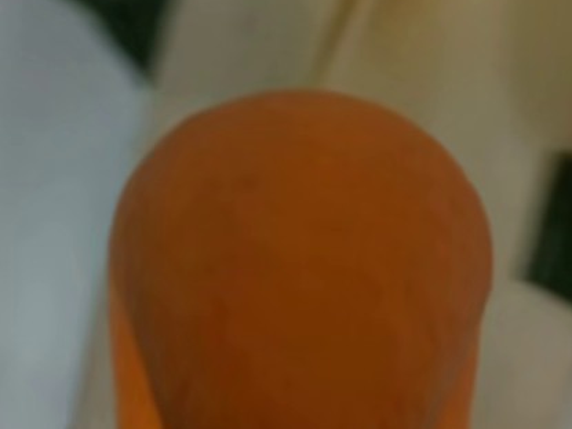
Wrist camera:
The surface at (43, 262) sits 50.5 centimetres from the camera.
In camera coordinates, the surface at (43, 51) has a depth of 53.5 centimetres.
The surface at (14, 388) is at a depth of 50.1 centimetres.
